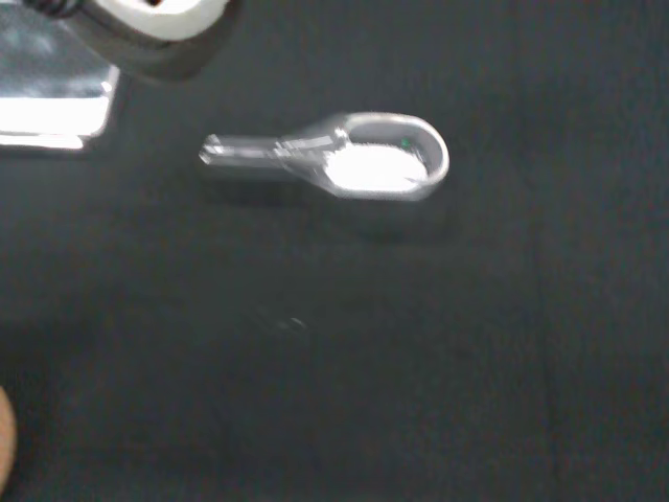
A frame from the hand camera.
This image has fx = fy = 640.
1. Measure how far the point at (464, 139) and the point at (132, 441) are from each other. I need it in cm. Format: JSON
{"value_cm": 19.3}
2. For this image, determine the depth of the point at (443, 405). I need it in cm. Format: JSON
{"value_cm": 24.4}
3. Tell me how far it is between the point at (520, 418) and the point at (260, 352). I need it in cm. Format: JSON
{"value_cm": 10.3}
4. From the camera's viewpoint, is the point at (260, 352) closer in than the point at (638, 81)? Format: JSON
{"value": true}
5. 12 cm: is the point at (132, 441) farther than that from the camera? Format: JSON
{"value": true}
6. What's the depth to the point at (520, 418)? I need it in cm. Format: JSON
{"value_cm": 24.1}
